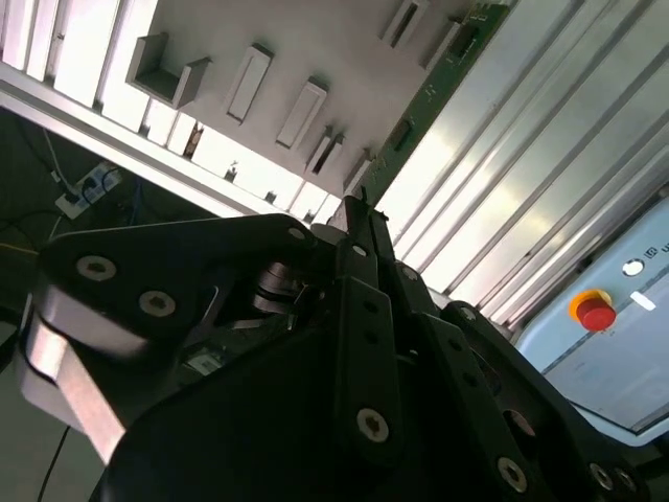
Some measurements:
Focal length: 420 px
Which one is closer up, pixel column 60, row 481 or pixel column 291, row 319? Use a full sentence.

Of pixel column 60, row 481 and pixel column 291, row 319, the shallower in depth is pixel column 291, row 319.

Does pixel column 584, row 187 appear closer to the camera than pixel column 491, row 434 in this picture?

No.

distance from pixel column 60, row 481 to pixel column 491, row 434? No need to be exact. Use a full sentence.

The vector from pixel column 60, row 481 to pixel column 491, row 434 has a length of 1724 mm.

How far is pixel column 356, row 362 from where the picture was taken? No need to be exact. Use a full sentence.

Seen from the camera, pixel column 356, row 362 lies at a depth of 77 mm.

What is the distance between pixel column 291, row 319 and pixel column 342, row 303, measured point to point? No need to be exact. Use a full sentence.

The direct distance between pixel column 291, row 319 and pixel column 342, row 303 works out to 25 mm.

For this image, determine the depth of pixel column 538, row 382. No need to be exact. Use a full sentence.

Pixel column 538, row 382 has a depth from the camera of 104 mm.

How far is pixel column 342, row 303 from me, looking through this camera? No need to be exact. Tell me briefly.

Pixel column 342, row 303 is at a depth of 93 mm.

